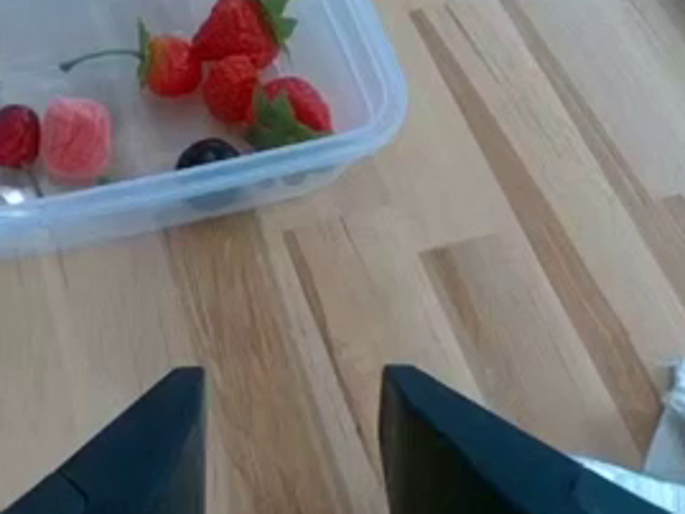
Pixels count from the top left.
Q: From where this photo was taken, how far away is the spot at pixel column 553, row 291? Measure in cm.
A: 32.2 centimeters.
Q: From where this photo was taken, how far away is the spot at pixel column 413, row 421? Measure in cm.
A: 9.1 centimeters.
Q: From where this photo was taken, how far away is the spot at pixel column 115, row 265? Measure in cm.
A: 28.9 centimeters.
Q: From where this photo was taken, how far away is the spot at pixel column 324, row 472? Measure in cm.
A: 27.1 centimeters.
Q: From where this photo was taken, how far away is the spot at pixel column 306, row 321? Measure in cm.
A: 29.5 centimeters.
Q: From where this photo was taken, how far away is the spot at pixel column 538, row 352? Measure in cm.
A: 30.9 centimeters.
